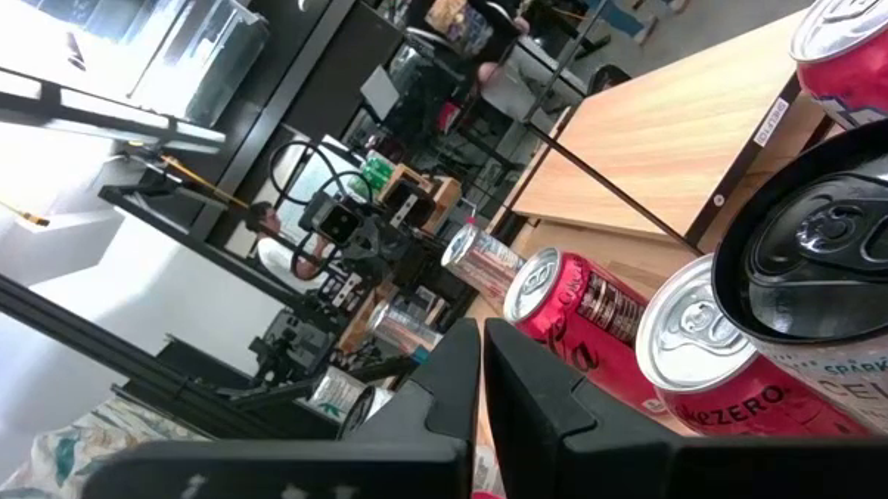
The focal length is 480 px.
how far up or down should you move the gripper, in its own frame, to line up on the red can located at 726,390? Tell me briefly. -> You need 3.7 cm down.
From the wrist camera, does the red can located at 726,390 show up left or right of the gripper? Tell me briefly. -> Right, as far as I can tell.
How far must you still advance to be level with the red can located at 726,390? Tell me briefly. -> Still 3.3 cm.
